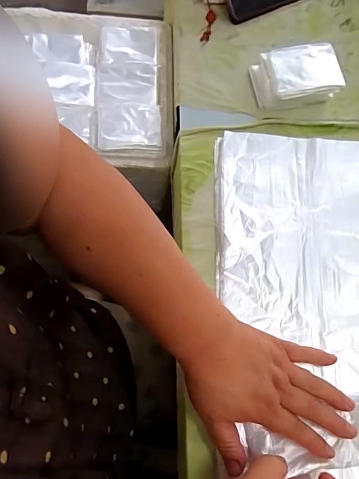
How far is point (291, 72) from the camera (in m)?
0.454
